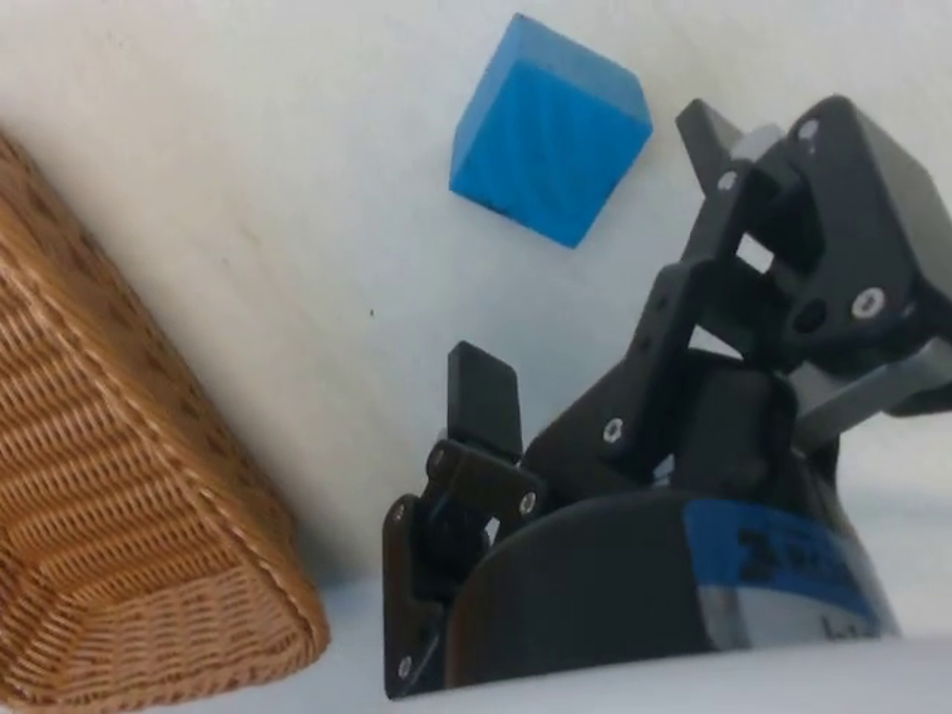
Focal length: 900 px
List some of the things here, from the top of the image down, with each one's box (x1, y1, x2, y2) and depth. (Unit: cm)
1. blue wooden cube: [449, 15, 652, 247], 28.3 cm
2. brown wicker basket: [0, 137, 329, 713], 46.1 cm

